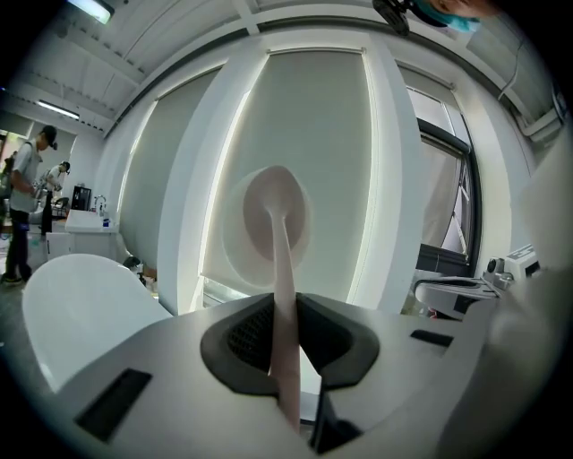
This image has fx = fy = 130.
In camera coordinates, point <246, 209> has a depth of 13.1 cm.
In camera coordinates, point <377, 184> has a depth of 53.0 cm.
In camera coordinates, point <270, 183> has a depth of 13.6 cm.
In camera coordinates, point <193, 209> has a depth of 61.9 cm.
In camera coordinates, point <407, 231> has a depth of 33.8 cm.
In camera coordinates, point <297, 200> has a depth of 14.1 cm.
